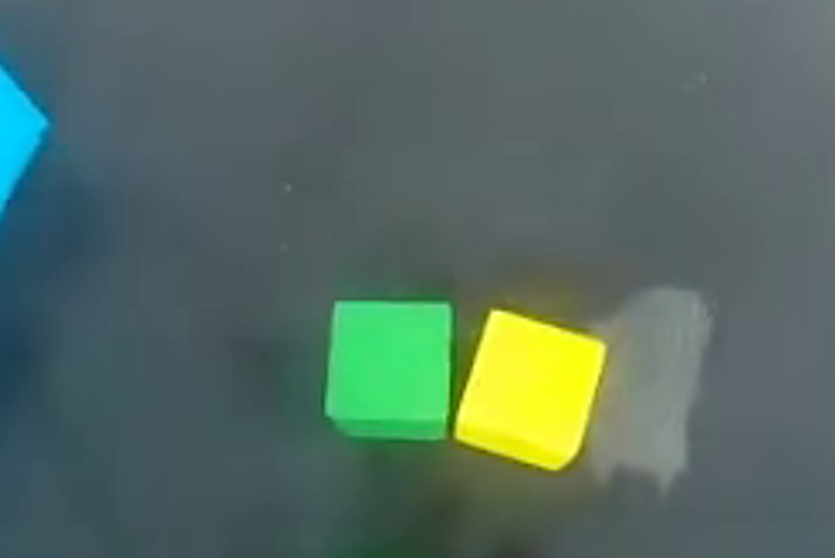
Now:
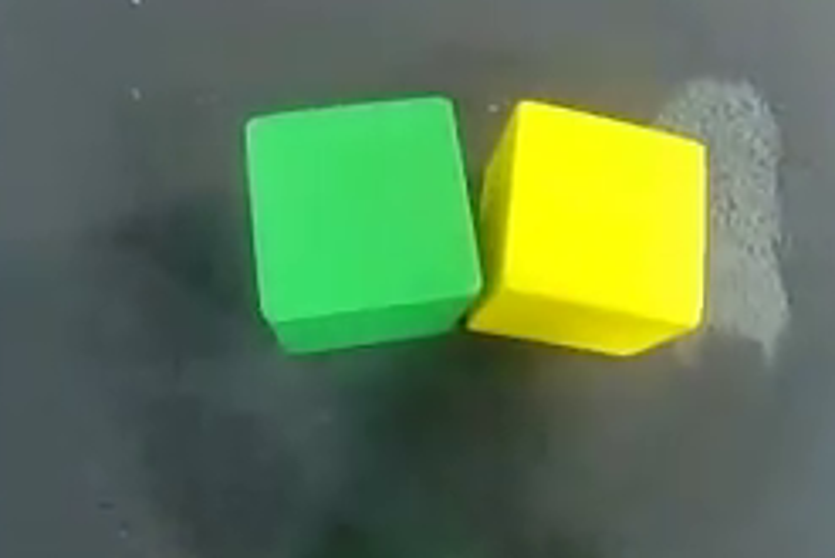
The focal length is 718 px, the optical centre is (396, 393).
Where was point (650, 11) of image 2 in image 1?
[632, 231]
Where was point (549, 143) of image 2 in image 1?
[503, 338]
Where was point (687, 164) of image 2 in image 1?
[590, 359]
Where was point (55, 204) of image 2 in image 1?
[217, 315]
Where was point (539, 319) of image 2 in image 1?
[493, 441]
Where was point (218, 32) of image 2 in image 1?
[335, 218]
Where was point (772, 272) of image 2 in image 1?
[680, 429]
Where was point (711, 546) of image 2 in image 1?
out of view
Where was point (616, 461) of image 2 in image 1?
[538, 539]
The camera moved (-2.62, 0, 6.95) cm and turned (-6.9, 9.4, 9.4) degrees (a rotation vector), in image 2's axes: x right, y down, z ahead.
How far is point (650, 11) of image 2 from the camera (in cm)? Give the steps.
Same point in image 1: (632, 231)
Lens distortion: too large to triangulate
Depth by eye: about 12.4 cm
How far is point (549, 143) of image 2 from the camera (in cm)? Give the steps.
Same point in image 1: (503, 338)
Lens distortion: too large to triangulate
Depth by eye: about 9.0 cm
